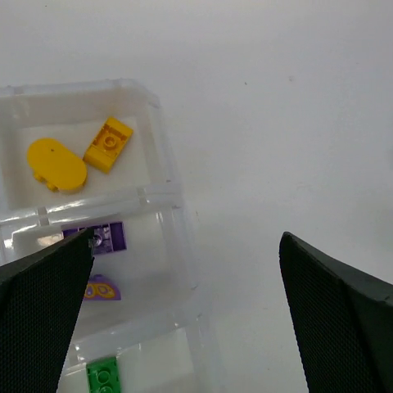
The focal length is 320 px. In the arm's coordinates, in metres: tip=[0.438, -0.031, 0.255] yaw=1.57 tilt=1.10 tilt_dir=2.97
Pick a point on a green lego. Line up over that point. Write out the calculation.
Green lego: at (103, 377)
Where the gripper would land: (128, 250)
Gap right in the image ≈ -0.020 m
Gap up in the image ≈ -0.134 m
Image right, in the arm's axes = (cos(yaw), sin(yaw)) = (cos(1.57), sin(1.57)) = (0.001, 1.000)
Image up, in the arm's axes = (-sin(yaw), cos(yaw)) = (-1.000, 0.001)
Move = gap right × image right + gap up × image up = -0.020 × (0.001, 1.000) + (-0.134) × (-1.000, 0.001) = (0.134, -0.020) m
New position = tip + move = (0.438, -0.031) + (0.134, -0.020) = (0.572, -0.051) m
Length of the move = √(0.134² + (-0.020)²) = 0.135 m
Lined up to begin with (within 0.02 m)? 0.135 ≥ 0.02, so no
